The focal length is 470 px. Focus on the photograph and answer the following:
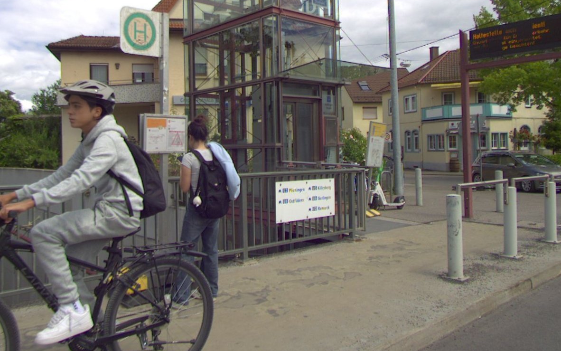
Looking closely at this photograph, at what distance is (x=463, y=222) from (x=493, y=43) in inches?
127

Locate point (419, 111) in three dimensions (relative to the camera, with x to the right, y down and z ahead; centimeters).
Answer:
(1156, -527, 4120)

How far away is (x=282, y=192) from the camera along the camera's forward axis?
5969mm

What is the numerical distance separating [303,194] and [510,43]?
529cm

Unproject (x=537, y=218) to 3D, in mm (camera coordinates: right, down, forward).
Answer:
(4689, 726, 9464)

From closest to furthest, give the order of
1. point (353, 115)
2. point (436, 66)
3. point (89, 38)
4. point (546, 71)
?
1. point (546, 71)
2. point (89, 38)
3. point (436, 66)
4. point (353, 115)

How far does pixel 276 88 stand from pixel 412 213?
3614 mm

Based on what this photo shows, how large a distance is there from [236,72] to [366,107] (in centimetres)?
4562

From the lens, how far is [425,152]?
1605 inches

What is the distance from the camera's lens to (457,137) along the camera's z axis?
1487 inches

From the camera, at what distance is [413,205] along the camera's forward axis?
1104cm

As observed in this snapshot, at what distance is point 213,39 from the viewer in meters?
10.8

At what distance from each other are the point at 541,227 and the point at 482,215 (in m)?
1.61

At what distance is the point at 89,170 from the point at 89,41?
85.5 feet

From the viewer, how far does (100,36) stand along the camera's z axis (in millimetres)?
27507

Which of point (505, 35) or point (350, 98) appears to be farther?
point (350, 98)

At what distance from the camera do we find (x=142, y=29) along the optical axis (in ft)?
13.2

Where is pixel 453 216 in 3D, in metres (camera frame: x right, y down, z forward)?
(3.22, 0.72, 9.46)

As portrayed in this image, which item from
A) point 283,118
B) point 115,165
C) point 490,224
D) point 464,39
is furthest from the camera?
point 283,118

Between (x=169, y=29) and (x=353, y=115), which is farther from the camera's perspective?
(x=353, y=115)

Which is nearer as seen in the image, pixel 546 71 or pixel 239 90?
pixel 239 90

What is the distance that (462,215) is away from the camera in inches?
375

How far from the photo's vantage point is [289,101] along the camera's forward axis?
29.2 feet
